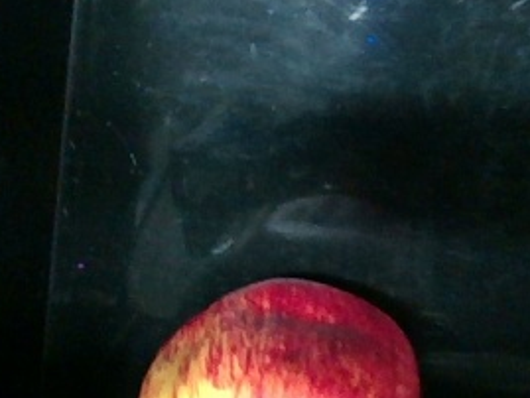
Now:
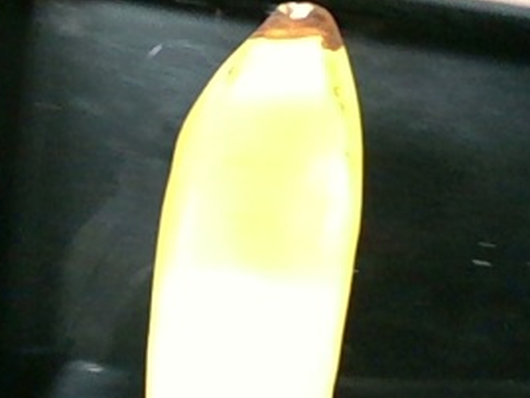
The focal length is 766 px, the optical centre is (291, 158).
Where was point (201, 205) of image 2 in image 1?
moved
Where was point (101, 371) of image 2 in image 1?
hidden
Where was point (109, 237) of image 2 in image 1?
[224, 117]
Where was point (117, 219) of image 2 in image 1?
[240, 85]
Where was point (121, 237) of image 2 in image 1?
[245, 118]
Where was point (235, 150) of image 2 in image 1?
out of view
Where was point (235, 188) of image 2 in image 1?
out of view
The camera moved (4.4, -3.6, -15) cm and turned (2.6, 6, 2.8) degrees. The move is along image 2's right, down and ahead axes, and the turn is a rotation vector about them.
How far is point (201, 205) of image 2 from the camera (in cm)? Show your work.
Same point in image 1: it moved, so can't triangulate
Depth ≈ 13.0 cm
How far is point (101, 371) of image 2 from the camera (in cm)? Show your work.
Same point in image 1: hidden, so can't triangulate
Depth ≈ 35.6 cm
